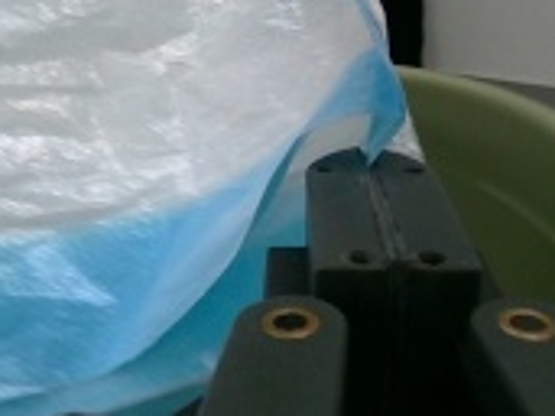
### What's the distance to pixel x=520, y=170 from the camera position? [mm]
198 millimeters

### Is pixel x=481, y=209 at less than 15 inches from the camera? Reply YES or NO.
YES

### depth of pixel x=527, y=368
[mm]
65 millimeters

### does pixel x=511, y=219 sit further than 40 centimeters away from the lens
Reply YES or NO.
NO

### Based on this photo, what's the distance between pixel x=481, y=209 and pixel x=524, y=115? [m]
0.037 meters

